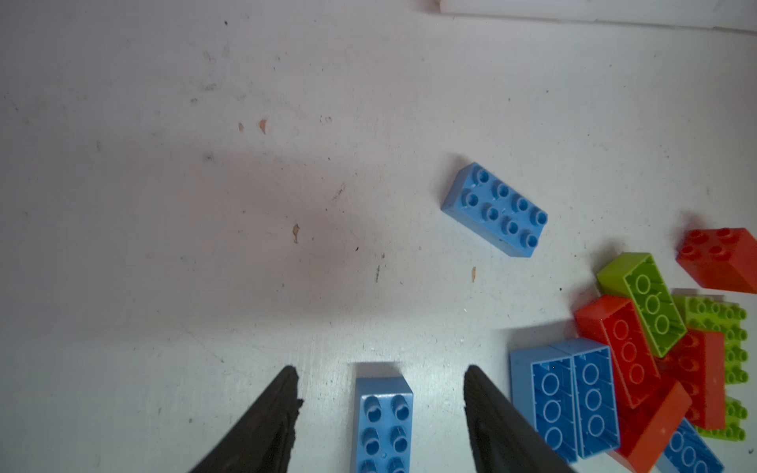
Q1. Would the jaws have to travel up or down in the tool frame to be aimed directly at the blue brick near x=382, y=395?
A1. down

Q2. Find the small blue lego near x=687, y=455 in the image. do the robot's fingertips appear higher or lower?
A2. higher

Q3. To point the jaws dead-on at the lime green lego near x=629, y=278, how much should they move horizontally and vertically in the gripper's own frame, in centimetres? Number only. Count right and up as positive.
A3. +18.5, -2.9

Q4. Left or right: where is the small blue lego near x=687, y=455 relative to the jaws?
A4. right

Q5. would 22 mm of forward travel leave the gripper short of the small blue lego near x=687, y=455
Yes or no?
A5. yes

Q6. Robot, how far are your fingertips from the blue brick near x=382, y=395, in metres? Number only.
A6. 0.068

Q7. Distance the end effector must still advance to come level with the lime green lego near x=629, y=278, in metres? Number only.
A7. 0.097

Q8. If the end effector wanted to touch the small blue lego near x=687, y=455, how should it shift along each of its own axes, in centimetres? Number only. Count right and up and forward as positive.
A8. +22.9, -14.0, +4.2

